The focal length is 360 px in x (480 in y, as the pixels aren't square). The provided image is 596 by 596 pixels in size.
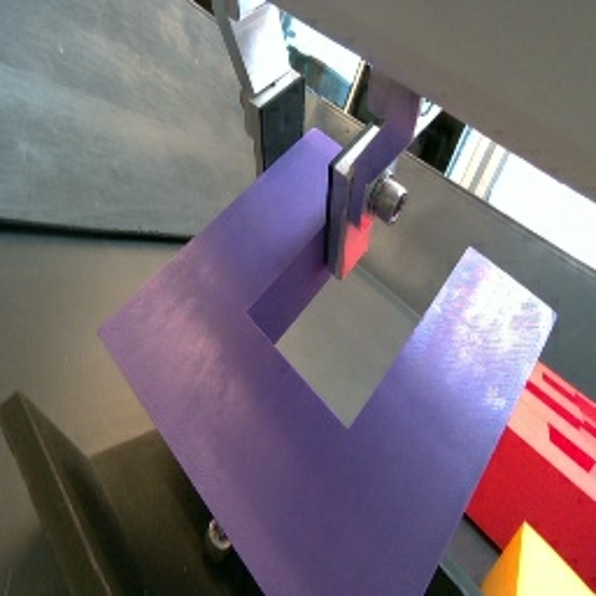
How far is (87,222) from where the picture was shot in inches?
9.93

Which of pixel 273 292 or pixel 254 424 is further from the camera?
pixel 273 292

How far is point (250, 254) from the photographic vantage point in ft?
0.58

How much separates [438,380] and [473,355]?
0.062 ft

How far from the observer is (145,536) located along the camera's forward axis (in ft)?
0.40

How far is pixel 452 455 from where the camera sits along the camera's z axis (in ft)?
0.43

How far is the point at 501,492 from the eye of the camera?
0.21m

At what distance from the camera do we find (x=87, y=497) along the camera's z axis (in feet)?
0.34

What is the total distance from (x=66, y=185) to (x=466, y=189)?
19.02 inches

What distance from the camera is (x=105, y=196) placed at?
267mm

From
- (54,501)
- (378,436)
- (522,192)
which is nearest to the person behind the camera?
(54,501)

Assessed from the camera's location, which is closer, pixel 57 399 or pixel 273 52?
pixel 57 399

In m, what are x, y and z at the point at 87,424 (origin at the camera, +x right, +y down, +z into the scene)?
(-0.085, 0.040, 0.151)

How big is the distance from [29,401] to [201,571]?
6.8 centimetres

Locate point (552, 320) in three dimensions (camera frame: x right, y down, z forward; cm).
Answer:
(11.5, 0.7, 15.8)

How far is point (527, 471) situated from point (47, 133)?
33.8 centimetres

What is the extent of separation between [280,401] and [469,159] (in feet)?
1.77

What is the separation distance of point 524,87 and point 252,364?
0.11 meters

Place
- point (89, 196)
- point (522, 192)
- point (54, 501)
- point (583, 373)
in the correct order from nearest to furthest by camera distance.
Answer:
1. point (54, 501)
2. point (89, 196)
3. point (583, 373)
4. point (522, 192)

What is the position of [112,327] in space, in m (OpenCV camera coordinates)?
(-0.080, 0.010, 0.161)

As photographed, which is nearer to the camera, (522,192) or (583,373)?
(583,373)

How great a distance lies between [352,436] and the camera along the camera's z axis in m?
0.14

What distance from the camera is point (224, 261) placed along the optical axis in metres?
0.18
